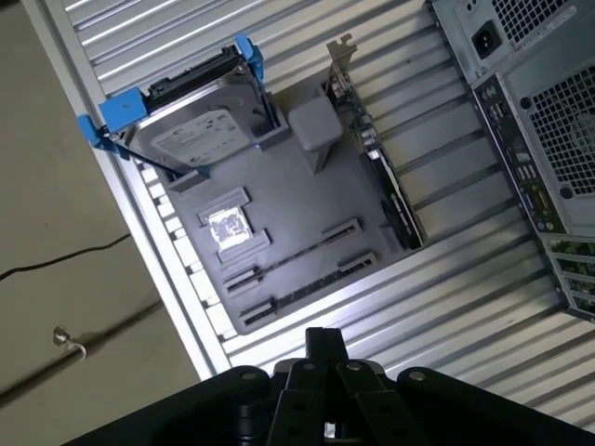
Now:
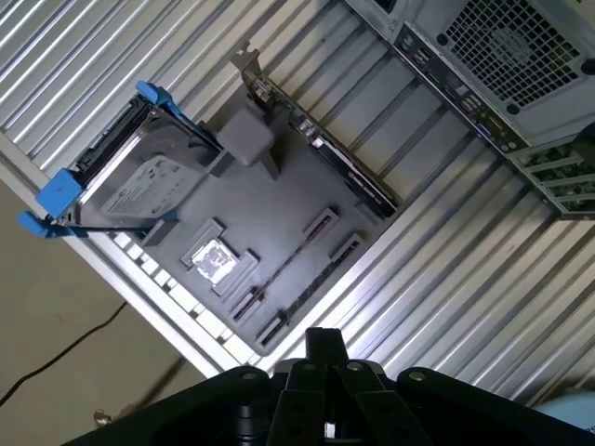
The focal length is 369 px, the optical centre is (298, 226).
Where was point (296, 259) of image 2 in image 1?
[306, 256]
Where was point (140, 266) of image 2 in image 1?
[157, 206]
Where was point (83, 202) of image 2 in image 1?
[141, 126]
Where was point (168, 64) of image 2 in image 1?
[255, 27]
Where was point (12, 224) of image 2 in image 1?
[35, 120]
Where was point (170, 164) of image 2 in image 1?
[229, 122]
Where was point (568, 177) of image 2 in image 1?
[589, 275]
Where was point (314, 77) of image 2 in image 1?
[388, 92]
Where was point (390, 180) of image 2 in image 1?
[422, 215]
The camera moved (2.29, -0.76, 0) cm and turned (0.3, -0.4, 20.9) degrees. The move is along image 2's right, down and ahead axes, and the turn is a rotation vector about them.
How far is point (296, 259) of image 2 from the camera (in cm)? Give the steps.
In image 1: (306, 256)
Lens distortion: small
Without the rotation = (306, 256) rotated by (-0.3, 0.4, -20.9) degrees = (319, 253)
Parallax in x = 319 - 296 = 23 px
Pixels from centre = 319 - 298 = 21 px
Depth = (focal length × move right - pixels from centre × move ahead) / parallax = (369 × 2.29 - 21 × 0) / 23 = (845.01 - 0) / 23 = 845.01 / 23 = 36.7 cm
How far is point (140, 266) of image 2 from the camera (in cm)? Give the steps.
In image 1: (157, 206)
Lens distortion: small
Without the rotation = (157, 206) rotated by (-0.3, 0.4, -20.9) degrees = (162, 259)
Parallax in x = 162 - 140 = 22 px
Pixels from centre = 162 - 298 = -136 px
Depth = (focal length × move right - pixels from centre × move ahead) / parallax = (369 × 2.29 - (-136) × 0) / 22 = (845.01 - 0) / 22 = 845.01 / 22 = 38.4 cm
